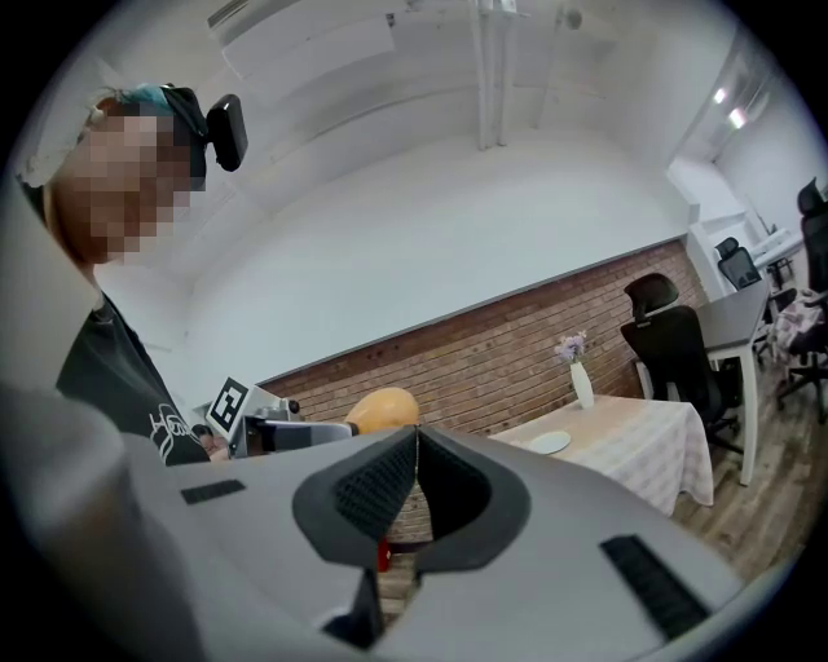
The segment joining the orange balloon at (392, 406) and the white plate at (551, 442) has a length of 71 centimetres.
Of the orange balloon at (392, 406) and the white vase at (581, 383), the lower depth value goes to the orange balloon.
